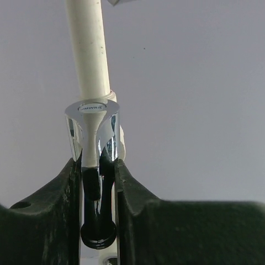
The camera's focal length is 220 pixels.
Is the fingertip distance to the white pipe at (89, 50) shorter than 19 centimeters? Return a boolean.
true

